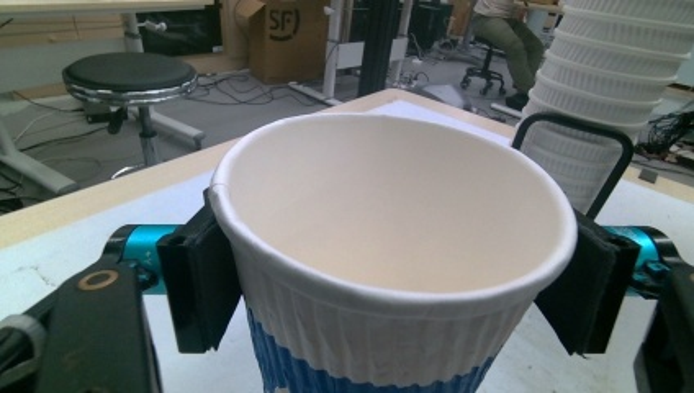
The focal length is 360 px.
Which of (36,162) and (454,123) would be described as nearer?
(454,123)

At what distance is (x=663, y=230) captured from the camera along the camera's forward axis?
14.81 inches

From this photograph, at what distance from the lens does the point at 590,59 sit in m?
0.219

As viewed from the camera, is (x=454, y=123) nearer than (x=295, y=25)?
Yes

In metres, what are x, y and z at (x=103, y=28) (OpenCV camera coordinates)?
(-0.984, -0.676, 1.428)

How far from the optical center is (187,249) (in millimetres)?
72

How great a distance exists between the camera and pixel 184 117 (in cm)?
190.1

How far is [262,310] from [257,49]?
2661mm

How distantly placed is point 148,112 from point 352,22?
1.698 meters

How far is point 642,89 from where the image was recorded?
21.6cm

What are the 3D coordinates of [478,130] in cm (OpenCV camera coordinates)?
(20.7, -10.1, 55.0)

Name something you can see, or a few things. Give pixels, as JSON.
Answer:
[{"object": "cup", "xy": [392, 271]}]

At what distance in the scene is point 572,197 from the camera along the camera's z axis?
25.7 centimetres

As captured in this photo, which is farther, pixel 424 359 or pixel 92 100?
pixel 92 100

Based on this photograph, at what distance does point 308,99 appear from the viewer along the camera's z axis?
2.333 meters

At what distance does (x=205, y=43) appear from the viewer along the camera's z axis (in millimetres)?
2425

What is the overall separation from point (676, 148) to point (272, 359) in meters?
3.095

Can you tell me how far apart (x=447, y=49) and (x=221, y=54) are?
2768mm
